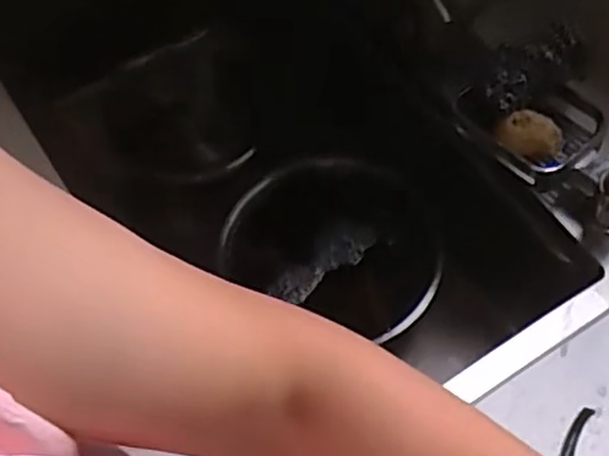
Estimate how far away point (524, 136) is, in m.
0.564
